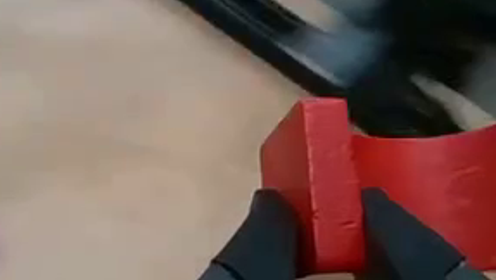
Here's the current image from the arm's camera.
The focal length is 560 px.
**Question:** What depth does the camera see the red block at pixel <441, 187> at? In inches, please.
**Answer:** 4.4 in

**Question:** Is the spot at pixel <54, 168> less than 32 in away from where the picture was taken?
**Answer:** yes

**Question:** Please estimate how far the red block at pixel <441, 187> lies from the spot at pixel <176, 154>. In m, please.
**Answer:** 0.274 m

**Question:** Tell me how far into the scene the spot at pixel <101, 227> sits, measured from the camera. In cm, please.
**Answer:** 30.8 cm

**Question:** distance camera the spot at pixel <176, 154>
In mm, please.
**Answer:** 372 mm

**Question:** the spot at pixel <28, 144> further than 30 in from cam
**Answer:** no

